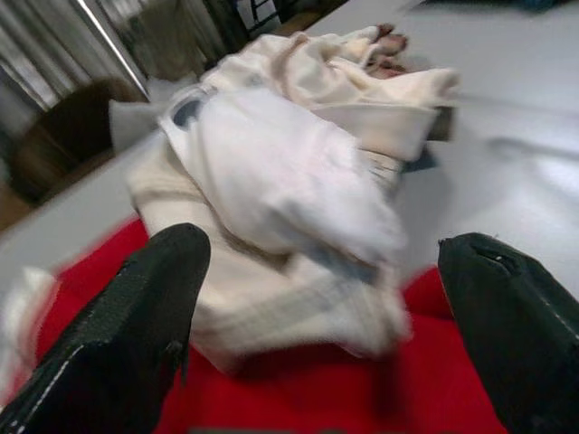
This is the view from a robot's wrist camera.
Operator: Does the spot at (209, 306) appear deeper in the image than the spot at (557, 141)?
Robot: no
Operator: Give the depth of the spot at (175, 267) relative to the camera. (in inches) Number only.
Robot: 3.1
Operator: farther from camera: the spot at (481, 375) than the spot at (522, 183)?
Robot: no
